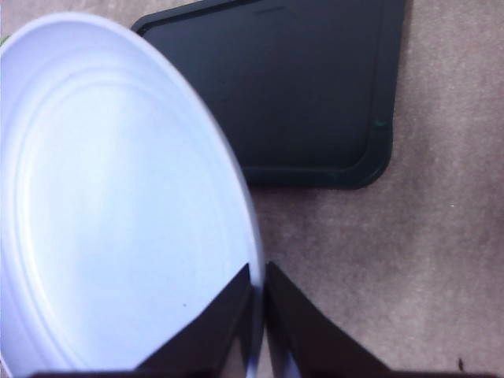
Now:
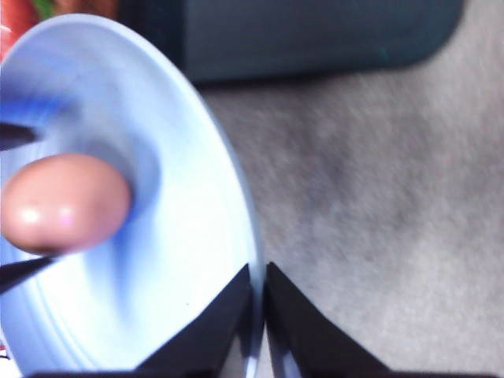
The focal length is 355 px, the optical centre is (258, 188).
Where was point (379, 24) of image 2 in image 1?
[332, 156]
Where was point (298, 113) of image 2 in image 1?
[266, 215]
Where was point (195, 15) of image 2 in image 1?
hidden
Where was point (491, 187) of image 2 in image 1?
[416, 292]
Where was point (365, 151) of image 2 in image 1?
[320, 253]
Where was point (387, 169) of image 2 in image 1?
[337, 270]
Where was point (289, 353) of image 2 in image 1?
on the gripper
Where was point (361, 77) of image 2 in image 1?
[318, 193]
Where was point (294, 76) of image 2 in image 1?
[265, 186]
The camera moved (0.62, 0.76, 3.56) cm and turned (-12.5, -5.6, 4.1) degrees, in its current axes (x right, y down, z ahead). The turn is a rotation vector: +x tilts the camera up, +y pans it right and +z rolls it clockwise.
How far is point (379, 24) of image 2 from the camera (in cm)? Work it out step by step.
In image 1: (332, 156)
Lens distortion: small
With the camera's turn undone = (332, 156) rotated by (12.5, 5.6, -4.1) degrees = (368, 66)
Disparity in y = 66 - 24 = 42 px
Pixels from centre = 66 - 188 = -122 px
Depth = (focal length * move down - pixels from centre * move ahead) / disparity = (355 * 0.76 - (-122) * 3.56) / 42 = (269.8 - (-434.32)) / 42 = 704.12 / 42 = 16.8 cm
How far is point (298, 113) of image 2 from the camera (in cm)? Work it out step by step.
In image 1: (266, 215)
Lens distortion: small
With the camera's turn undone = (266, 215) rotated by (12.5, 5.6, -4.1) degrees = (300, 135)
Disparity in y = 135 - 113 = 22 px
Pixels from centre = 135 - 188 = -53 px
Depth = (focal length * move down - pixels from centre * move ahead) / disparity = (355 * 0.76 - (-53) * 3.56) / 22 = (269.8 - (-188.68)) / 22 = 458.48 / 22 = 20.8 cm
